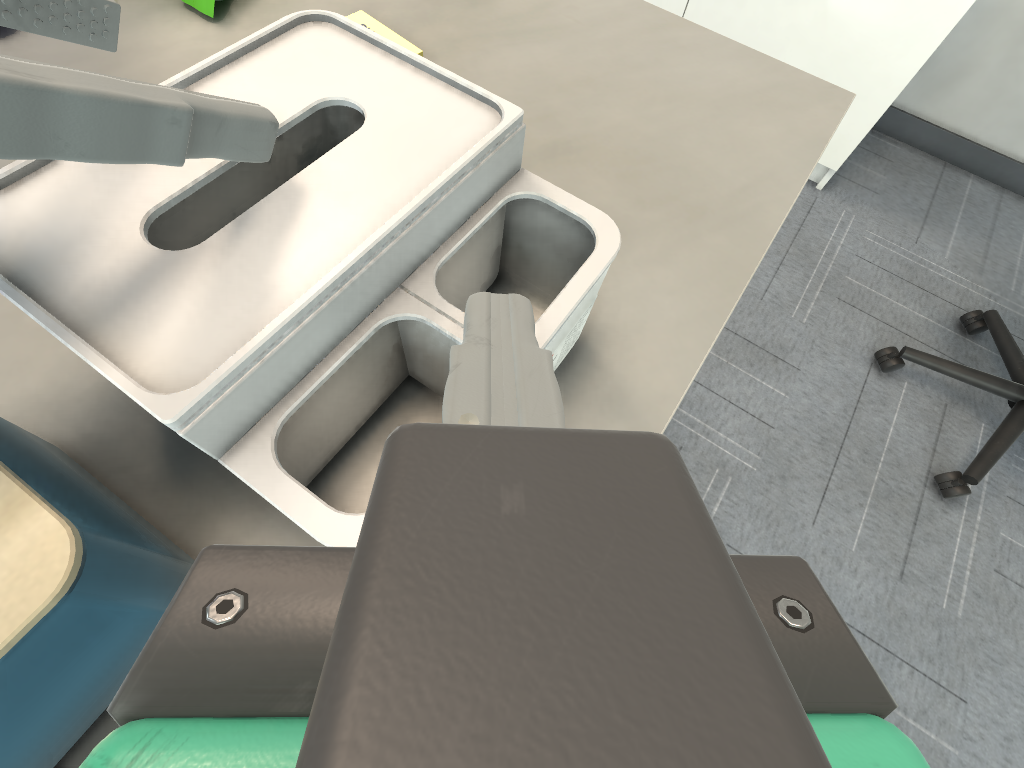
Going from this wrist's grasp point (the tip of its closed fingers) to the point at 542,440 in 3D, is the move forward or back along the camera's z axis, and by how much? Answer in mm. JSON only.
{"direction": "back", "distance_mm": 117}

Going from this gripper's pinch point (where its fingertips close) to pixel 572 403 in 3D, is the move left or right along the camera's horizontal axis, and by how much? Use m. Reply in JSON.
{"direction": "right", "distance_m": 0.039}

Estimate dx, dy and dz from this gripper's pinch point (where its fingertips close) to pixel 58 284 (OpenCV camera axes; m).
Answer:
(-0.140, -0.008, -0.013)

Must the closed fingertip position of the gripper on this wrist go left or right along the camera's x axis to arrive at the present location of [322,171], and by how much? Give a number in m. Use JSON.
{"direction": "left", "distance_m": 0.068}

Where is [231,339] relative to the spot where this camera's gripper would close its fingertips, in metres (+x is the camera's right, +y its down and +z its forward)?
(-0.083, 0.010, -0.016)

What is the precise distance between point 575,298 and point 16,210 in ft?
0.66

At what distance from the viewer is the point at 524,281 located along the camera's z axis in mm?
289

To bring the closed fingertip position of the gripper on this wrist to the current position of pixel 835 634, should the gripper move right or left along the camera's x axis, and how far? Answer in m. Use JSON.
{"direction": "right", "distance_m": 0.044}

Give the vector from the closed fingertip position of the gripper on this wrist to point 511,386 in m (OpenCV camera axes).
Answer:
(0.005, 0.024, -0.051)

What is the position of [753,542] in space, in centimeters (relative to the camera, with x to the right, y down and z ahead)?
(49.9, 32.8, 99.9)

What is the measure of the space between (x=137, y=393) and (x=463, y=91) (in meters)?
0.17

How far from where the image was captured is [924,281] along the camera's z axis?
53.97 inches

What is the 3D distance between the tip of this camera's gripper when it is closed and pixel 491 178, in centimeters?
8.0

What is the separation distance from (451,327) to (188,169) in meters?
0.11

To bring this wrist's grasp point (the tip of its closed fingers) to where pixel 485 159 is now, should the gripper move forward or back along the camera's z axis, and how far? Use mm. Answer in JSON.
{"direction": "forward", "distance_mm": 33}

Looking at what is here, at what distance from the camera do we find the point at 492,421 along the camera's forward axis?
10.4 centimetres

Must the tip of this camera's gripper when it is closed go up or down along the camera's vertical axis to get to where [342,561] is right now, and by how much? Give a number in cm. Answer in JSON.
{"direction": "down", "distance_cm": 4.6}

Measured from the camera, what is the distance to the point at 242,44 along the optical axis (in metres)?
0.21

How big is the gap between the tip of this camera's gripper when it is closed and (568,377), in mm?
119

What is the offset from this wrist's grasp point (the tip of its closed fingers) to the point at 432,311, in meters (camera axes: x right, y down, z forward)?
(-0.026, -0.005, 0.023)
